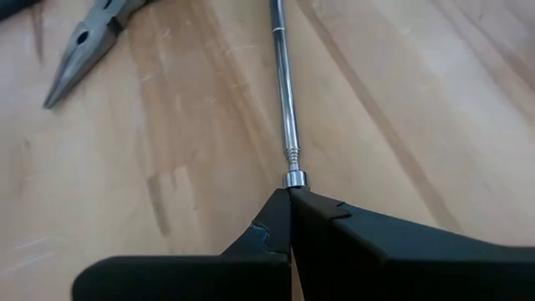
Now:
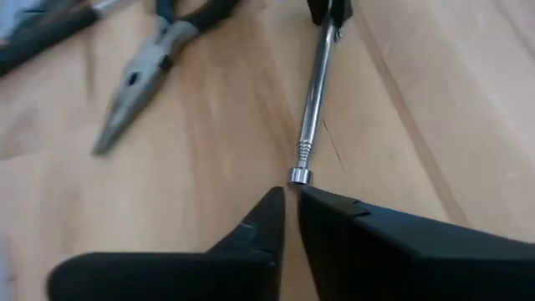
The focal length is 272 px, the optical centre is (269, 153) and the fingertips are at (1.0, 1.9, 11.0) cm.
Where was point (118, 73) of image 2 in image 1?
[68, 36]
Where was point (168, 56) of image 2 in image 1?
[116, 17]
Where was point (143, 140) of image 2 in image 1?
[95, 99]
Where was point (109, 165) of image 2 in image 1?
[61, 119]
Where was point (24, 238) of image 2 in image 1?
out of view
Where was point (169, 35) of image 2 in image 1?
[116, 1]
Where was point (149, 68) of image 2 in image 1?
[98, 28]
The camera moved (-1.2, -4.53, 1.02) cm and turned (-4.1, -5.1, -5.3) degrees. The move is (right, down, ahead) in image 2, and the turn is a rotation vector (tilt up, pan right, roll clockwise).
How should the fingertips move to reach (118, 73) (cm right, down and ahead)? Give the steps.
Match in image 1: (68, 36)
Lens distortion: small
Corrected for the turn = (68, 36) rotated by (4.1, 5.1, 5.3) degrees = (109, 3)
Parallax in y = 3 − 73 = -70 px
Pixels from centre = 3 − 153 = -150 px
Depth = (focal length × move down − pixels from centre × move ahead) ÷ parallax = (272 × (-4.53) − (-150) × 1.02) ÷ (-70) = (-1232.16 − (-153)) ÷ (-70) = -1079.16 ÷ (-70) = 15.4 cm
Right of the camera ≈ -8.7 cm
Down from the camera ≈ -4.6 cm
Offset = (right, down, depth) − fingertips = (-8.7, -4.6, 15.4) − (1.0, 1.9, 11.0) = (-9.7, -6.5, 4.4) cm
Would the fingertips close on that exact spot? no
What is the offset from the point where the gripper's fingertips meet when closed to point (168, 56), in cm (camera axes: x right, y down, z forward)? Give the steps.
Match in image 1: (116, 17)
Lens distortion: small
Corrected for the turn = (116, 17) rotated by (4.1, 5.1, 5.3) degrees = (155, -14)
Parallax in y = -14 − 56 = -70 px
Pixels from centre = -14 − 153 = -167 px
Depth = (focal length × move down − pixels from centre × move ahead) ÷ parallax = (272 × (-4.53) − (-167) × 1.02) ÷ (-70) = (-1232.16 − (-170.34)) ÷ (-70) = -1061.82 ÷ (-70) = 15.2 cm
Right of the camera = (x − centre x) × depth ÷ focal length = (168 − 269) × 15.2 ÷ 272 = -5.6 cm
Down from the camera = (y − centre y) × depth ÷ focal length = (56 − 153) × 15.2 ÷ 272 = -5.4 cm
Offset = (right, down, depth) − fingertips = (-5.6, -5.4, 15.2) − (1.0, 1.9, 11.0) = (-6.6, -7.3, 4.2) cm
Would the fingertips close on that exact spot? no
